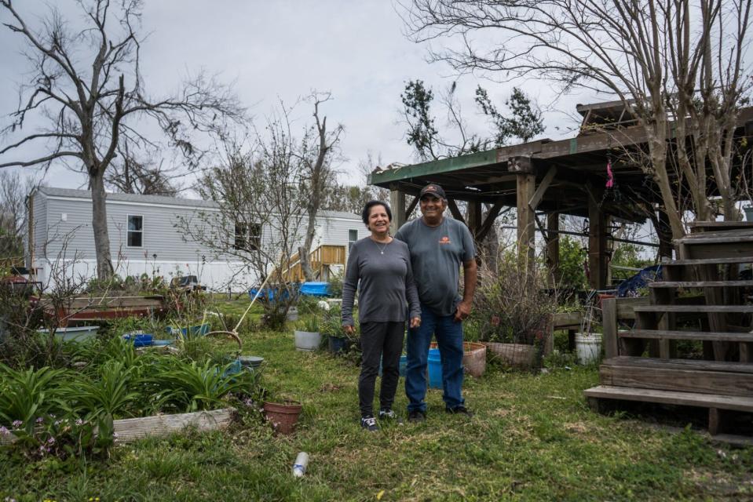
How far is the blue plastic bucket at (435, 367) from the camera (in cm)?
532.8
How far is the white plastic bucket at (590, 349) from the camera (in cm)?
620.7
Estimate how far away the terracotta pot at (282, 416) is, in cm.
381.4
